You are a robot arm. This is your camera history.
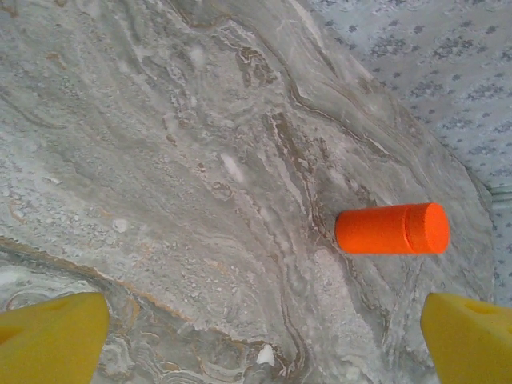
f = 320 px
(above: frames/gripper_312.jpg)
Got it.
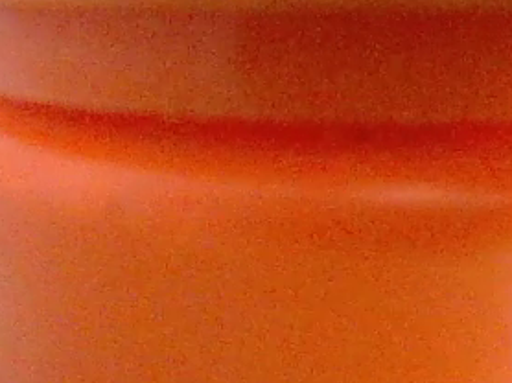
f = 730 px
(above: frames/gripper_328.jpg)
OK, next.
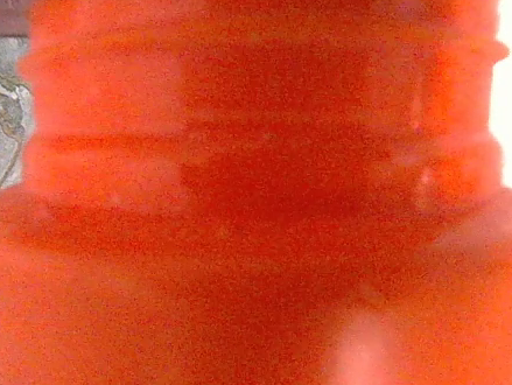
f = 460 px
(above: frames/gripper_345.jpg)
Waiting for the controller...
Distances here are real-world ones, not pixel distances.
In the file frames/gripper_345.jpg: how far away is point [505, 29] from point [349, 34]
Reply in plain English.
Looks like 3.6 centimetres.
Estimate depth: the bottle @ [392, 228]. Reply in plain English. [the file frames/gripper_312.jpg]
It's about 31.7 centimetres away.
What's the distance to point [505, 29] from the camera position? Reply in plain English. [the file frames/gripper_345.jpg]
I'd estimate 7.9 centimetres.
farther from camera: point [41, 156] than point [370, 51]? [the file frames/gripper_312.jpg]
No.
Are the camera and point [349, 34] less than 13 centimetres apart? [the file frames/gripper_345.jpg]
Yes.
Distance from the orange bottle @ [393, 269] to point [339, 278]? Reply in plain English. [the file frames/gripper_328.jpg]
They're about 0.3 centimetres apart.
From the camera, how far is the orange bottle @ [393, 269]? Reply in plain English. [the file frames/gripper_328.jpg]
I'd say 4.4 centimetres.
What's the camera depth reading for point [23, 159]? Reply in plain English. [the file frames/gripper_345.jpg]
I'd say 9.9 centimetres.
